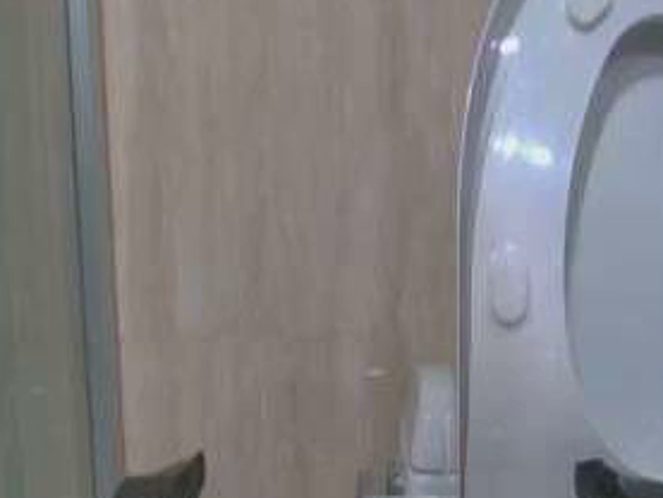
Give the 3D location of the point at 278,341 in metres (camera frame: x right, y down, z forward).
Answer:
(-0.070, 0.090, 1.032)

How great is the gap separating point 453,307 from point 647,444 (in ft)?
1.126

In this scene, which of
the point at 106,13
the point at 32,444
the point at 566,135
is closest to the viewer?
the point at 566,135

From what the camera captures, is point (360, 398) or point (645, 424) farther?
point (360, 398)

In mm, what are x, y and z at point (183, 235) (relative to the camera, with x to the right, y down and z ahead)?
(-193, -14, 1020)

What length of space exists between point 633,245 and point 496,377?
175 mm

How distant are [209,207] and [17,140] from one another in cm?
24.2

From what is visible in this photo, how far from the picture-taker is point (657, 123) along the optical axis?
2.325 feet

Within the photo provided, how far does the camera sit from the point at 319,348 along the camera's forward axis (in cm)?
103.2

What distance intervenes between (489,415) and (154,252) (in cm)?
52.8

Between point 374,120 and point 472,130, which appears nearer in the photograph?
point 472,130

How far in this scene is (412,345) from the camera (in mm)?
1033

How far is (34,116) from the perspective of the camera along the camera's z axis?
0.907 metres

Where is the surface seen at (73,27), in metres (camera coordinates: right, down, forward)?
(-0.313, -0.202, 0.950)

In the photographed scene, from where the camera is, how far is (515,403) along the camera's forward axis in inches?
25.71

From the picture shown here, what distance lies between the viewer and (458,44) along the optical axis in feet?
3.198

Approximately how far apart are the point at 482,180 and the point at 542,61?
0.326 feet

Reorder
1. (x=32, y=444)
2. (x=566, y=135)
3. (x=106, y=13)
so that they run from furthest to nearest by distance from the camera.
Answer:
(x=106, y=13) > (x=32, y=444) > (x=566, y=135)

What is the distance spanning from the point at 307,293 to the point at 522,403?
1.386ft

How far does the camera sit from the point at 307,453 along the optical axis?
104.6cm

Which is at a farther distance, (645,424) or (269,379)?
(269,379)

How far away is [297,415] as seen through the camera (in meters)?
1.042

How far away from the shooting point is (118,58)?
3.253 feet
